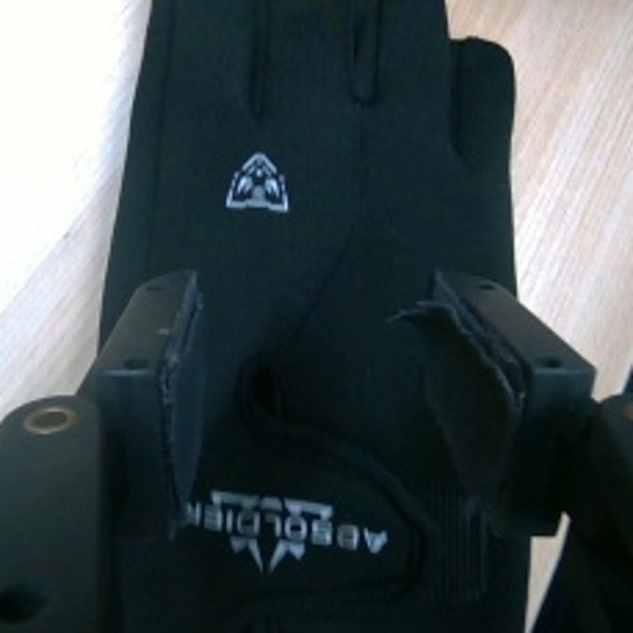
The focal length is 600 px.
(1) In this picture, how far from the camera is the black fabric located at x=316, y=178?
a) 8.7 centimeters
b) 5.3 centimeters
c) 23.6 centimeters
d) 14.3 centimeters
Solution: d)
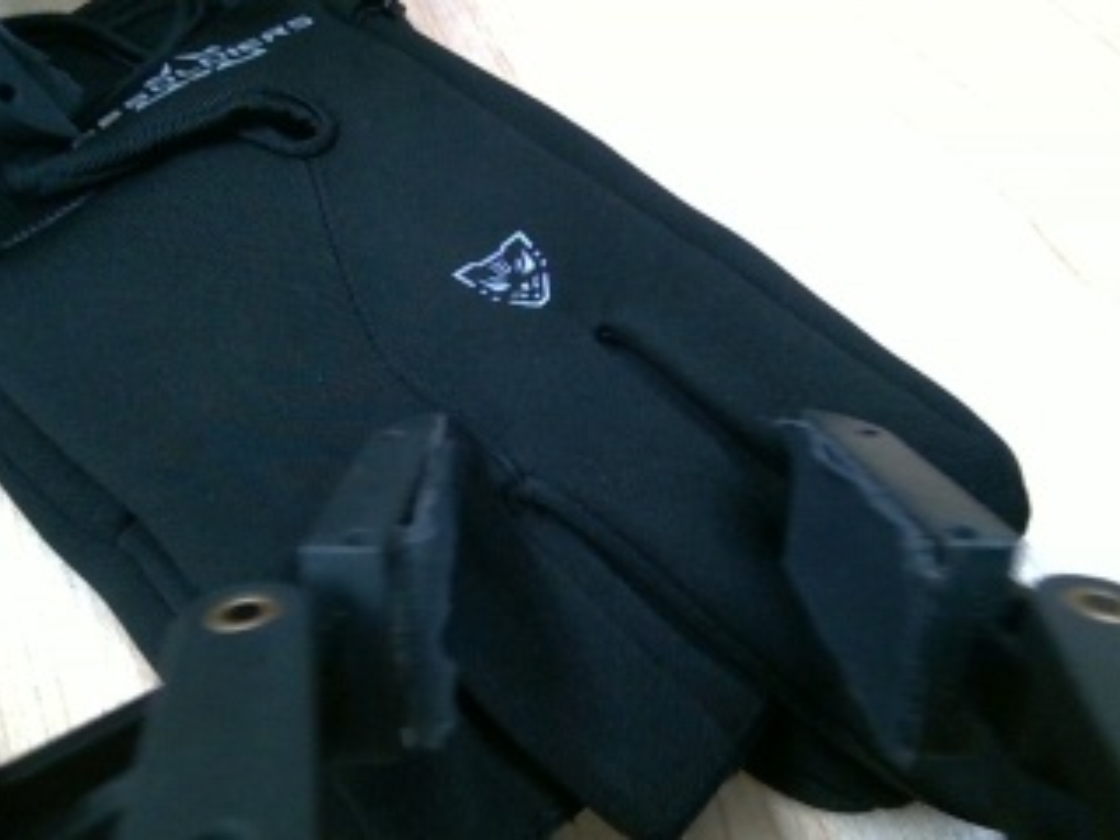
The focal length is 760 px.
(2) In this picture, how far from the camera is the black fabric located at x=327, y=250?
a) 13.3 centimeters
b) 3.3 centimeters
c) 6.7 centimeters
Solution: a)
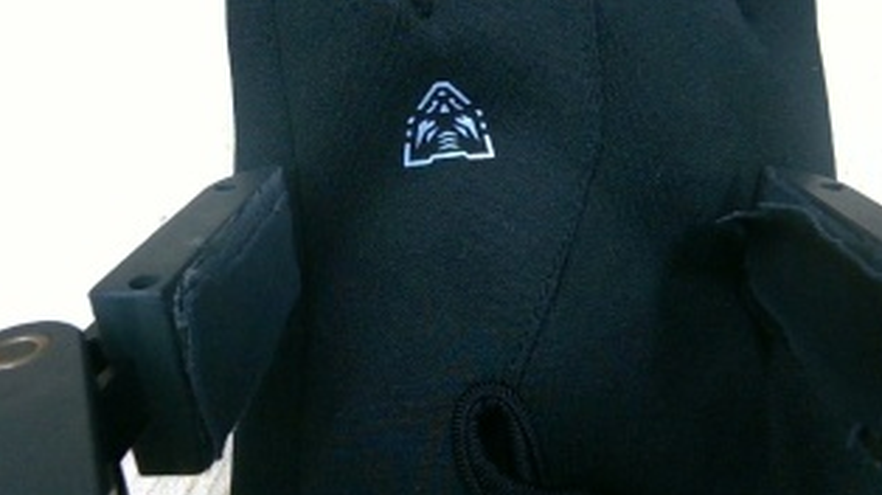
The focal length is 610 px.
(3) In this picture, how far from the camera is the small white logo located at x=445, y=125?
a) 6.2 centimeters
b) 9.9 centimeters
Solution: b)
